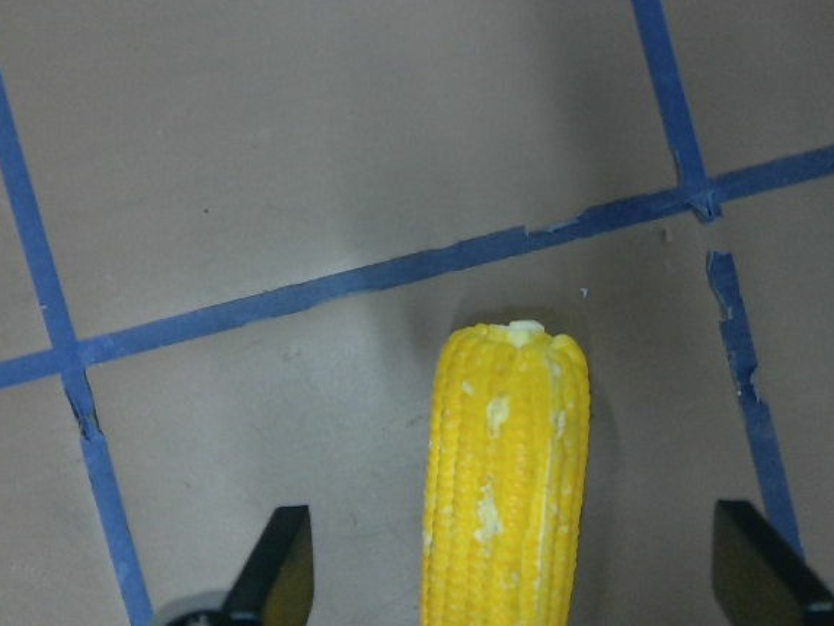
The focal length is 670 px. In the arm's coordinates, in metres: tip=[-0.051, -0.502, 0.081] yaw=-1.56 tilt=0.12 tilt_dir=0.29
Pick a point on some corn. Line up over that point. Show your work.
Corn: pixel (511, 399)
Spot straight below the gripper: (503, 473)
Offset right in the picture ≈ 0.002 m
Offset up in the picture ≈ 0.022 m
Picture right, in the arm's axes = (cos(yaw), sin(yaw)) = (cos(-1.56), sin(-1.56)) = (0.011, -1.000)
Picture up, in the arm's axes = (-sin(yaw), cos(yaw)) = (1.000, 0.011)
Move = offset right × picture right + offset up × picture up = 0.002 × (0.011, -1.000) + 0.022 × (1.000, 0.011) = (0.022, -0.002) m
New position = tip + move = (-0.051, -0.502) + (0.022, -0.002) = (-0.029, -0.504) m
Length of the move = √(0.022² + (-0.002)²) = 0.022 m
Lined up before the move (within 0.02 m)? 0.022 ≥ 0.02, so no
